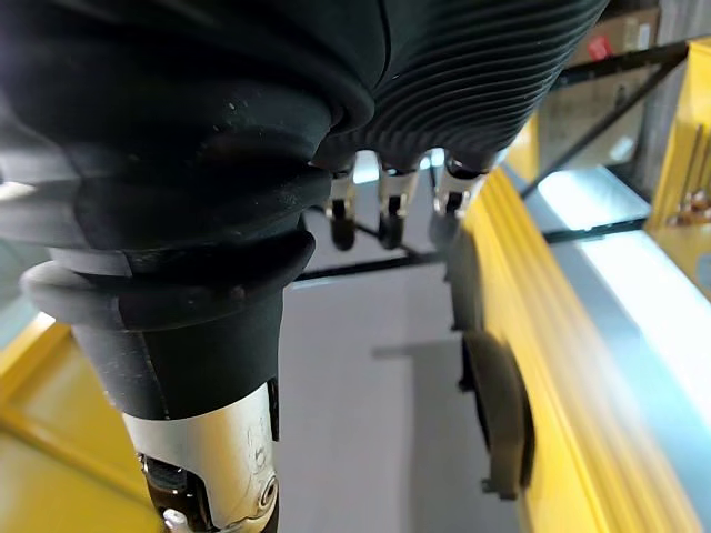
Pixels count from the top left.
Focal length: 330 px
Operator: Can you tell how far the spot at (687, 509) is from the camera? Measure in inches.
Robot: 7.9 in
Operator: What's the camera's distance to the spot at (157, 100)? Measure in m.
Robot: 0.044 m
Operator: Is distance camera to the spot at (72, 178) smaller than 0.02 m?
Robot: no
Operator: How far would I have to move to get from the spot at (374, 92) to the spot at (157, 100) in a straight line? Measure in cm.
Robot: 5.0 cm
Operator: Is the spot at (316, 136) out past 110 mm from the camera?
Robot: no
